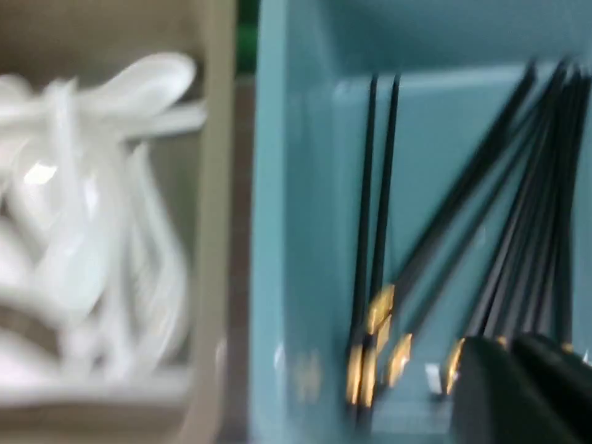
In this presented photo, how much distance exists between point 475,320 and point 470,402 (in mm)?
209

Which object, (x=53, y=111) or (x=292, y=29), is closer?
(x=292, y=29)

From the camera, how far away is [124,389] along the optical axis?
29.4cm

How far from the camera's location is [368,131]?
0.341 m

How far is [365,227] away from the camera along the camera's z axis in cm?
31.8

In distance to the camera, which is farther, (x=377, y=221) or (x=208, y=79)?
(x=377, y=221)

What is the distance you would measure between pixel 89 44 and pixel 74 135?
0.242 ft

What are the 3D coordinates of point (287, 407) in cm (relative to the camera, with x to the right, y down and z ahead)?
(-0.3, 7.2, 21.6)

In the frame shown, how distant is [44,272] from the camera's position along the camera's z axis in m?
0.304

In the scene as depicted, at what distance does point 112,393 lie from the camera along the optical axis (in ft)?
0.970

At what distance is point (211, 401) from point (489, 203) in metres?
0.186

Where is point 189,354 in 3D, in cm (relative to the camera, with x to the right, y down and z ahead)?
(-5.8, 7.2, 30.5)

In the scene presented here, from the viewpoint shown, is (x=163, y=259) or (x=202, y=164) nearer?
(x=202, y=164)

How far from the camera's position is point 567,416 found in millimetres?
85

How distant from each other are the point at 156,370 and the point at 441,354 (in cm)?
15.0

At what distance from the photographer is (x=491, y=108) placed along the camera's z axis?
33.7 centimetres

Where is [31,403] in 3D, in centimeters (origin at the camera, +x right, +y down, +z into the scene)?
(-14.6, 10.0, 30.9)

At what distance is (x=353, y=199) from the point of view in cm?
32.8

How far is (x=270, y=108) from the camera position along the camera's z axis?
25.2cm

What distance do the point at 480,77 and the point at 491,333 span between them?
0.521 ft

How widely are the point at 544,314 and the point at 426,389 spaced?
0.236 ft
